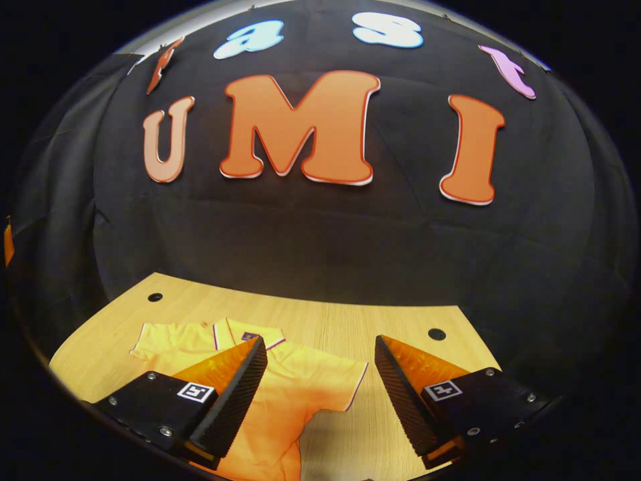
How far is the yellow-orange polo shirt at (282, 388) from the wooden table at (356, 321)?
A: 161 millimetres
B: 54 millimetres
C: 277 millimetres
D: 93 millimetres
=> C: 277 millimetres
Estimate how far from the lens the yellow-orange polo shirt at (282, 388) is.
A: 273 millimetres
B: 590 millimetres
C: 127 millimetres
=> A: 273 millimetres
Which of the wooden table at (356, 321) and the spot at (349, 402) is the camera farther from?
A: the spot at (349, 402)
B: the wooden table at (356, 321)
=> B: the wooden table at (356, 321)
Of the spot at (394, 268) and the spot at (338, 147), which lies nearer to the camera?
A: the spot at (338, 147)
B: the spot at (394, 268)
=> A: the spot at (338, 147)
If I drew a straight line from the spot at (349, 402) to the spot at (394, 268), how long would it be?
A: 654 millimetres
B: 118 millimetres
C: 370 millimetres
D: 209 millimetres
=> C: 370 millimetres
